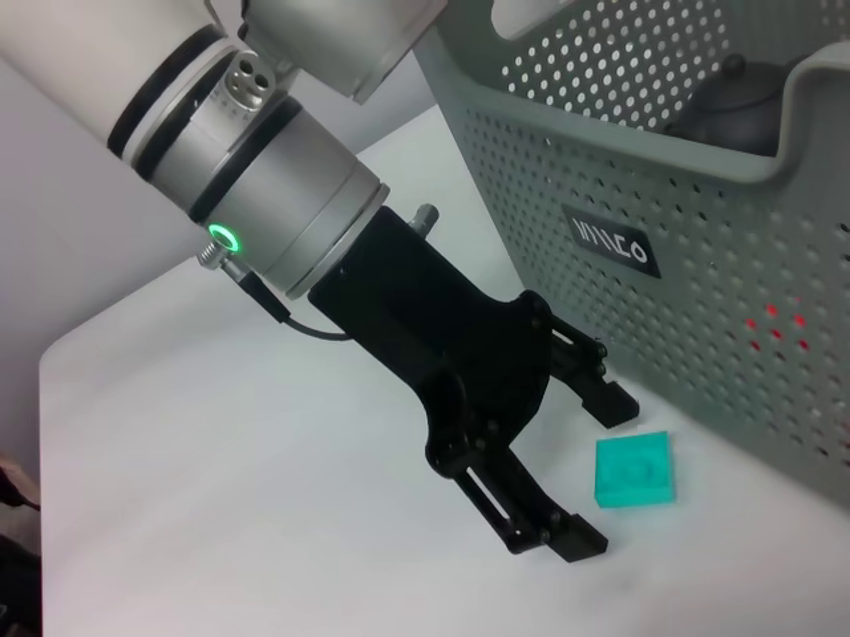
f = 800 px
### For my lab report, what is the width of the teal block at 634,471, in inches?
Close to 1.3 in.

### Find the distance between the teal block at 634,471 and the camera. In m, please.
Roughly 0.340 m.

